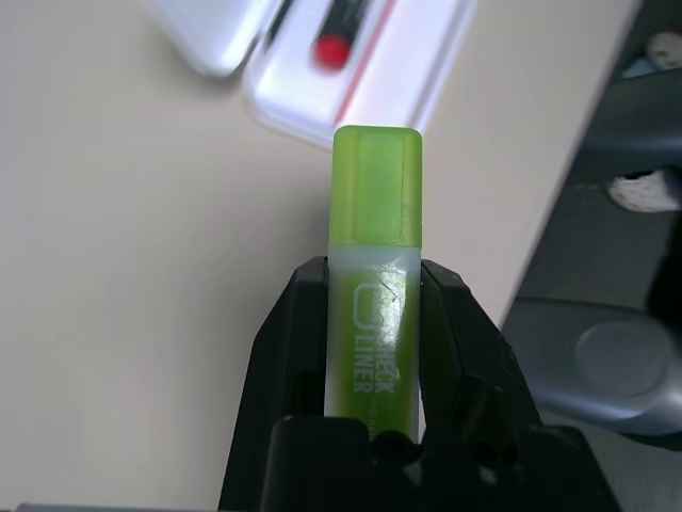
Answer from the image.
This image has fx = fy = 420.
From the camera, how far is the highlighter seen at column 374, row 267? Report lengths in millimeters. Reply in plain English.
In this image, the depth of the highlighter seen at column 374, row 267 is roughly 103 mm.
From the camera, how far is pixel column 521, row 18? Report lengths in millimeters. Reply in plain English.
In this image, the depth of pixel column 521, row 18 is roughly 216 mm.
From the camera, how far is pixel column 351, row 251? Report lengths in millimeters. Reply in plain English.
In this image, the depth of pixel column 351, row 251 is roughly 104 mm.
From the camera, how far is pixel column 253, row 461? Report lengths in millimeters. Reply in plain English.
In this image, the depth of pixel column 253, row 461 is roughly 63 mm.
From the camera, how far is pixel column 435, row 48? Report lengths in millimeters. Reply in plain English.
In this image, the depth of pixel column 435, row 48 is roughly 210 mm.
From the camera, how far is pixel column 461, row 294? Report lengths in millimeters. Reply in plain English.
In this image, the depth of pixel column 461, row 294 is roughly 98 mm.
